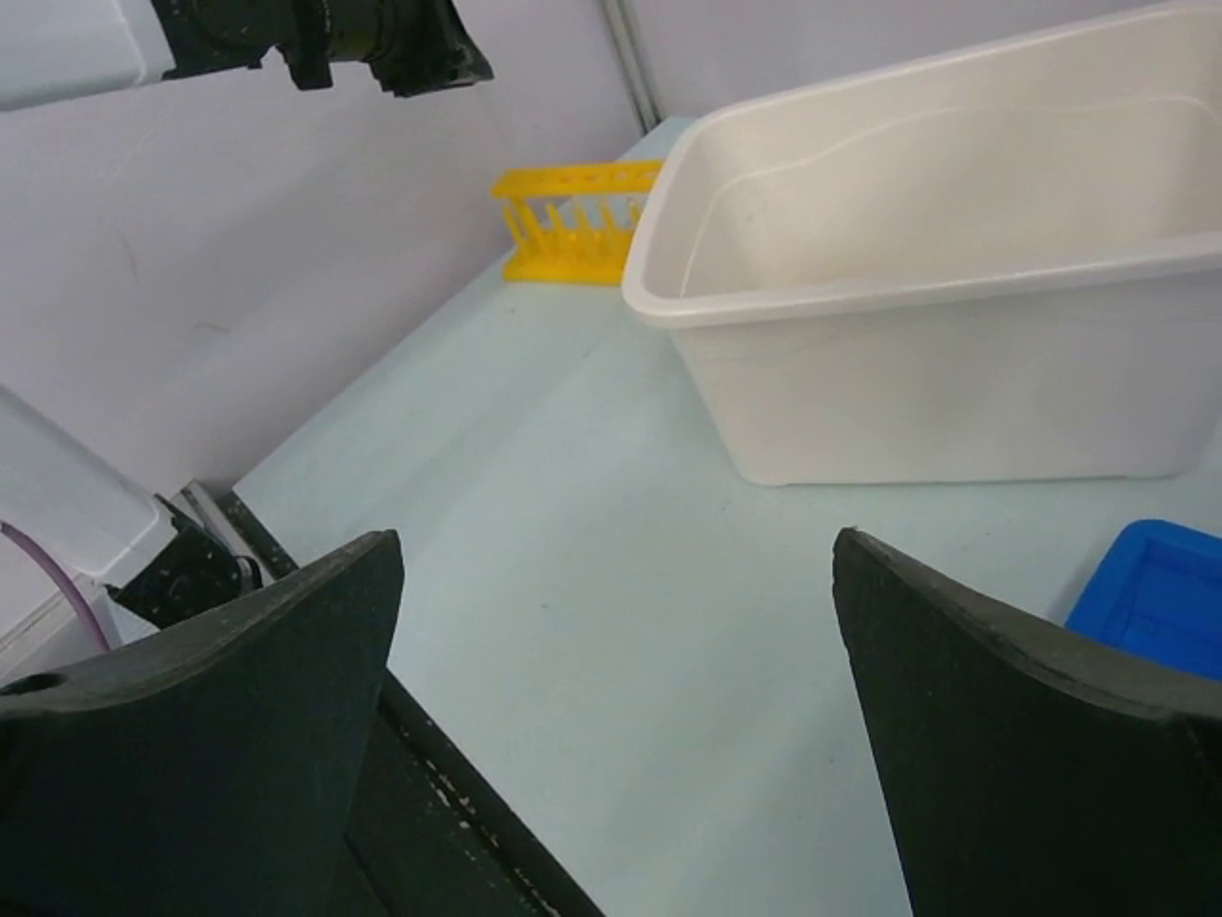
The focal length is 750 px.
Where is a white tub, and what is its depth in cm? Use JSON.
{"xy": [982, 297], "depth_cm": 33.4}
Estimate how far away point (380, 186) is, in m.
0.804
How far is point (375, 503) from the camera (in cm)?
66.1
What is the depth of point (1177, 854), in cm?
6.1
